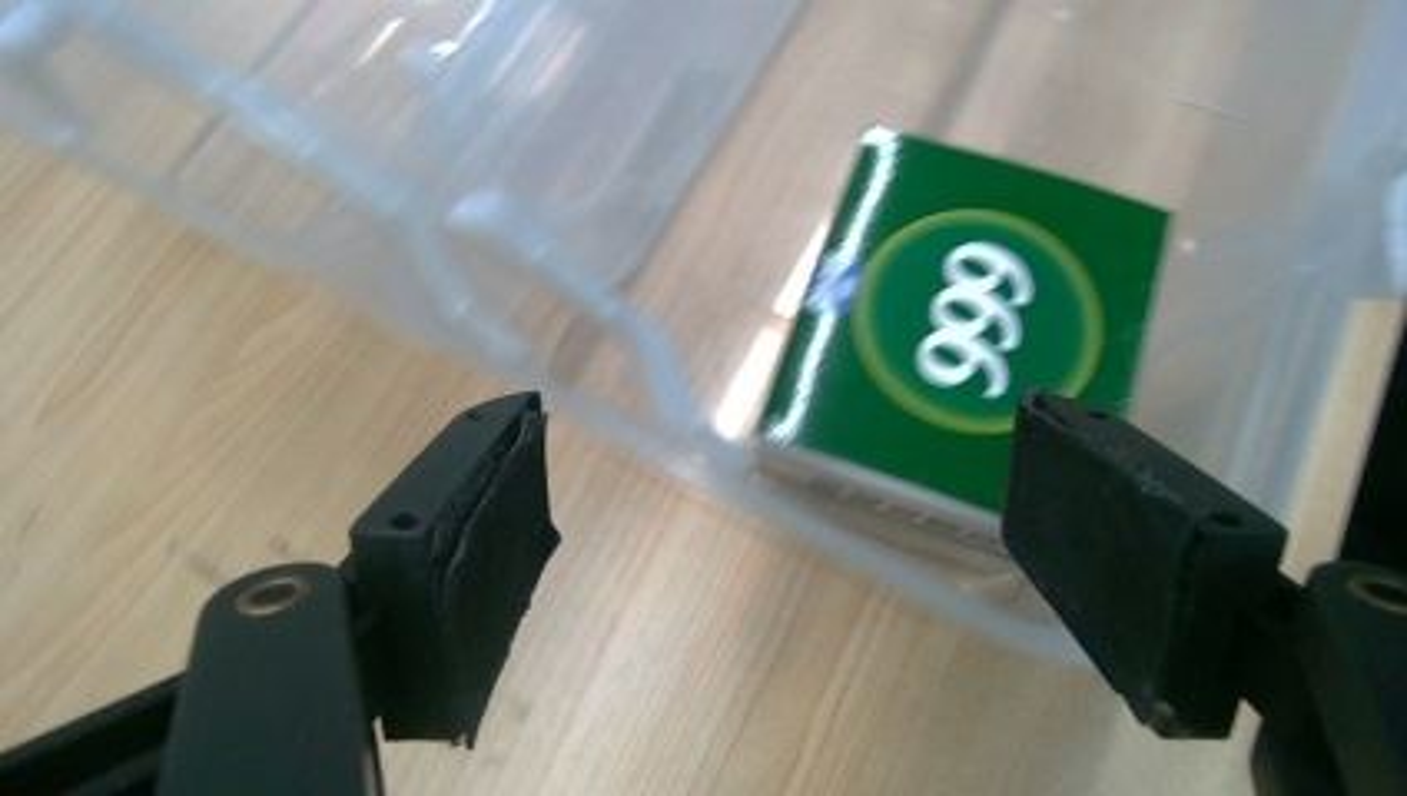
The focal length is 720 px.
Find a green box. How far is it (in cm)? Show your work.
Pixel: (980, 293)
Endpoints: (811, 287), (1130, 390)
Span in pixels = sqrt((1130 - 811)**2 + (390 - 287)**2) = 335 px
Real span ~ 7.0 cm
Distance from the camera = focal length * real span / span in pixels = 720 * 7.0 / 335 = 15.0 cm
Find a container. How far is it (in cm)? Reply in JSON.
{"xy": [443, 154], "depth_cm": 28.9}
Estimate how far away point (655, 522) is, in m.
0.24
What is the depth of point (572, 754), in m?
0.22
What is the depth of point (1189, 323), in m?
0.24
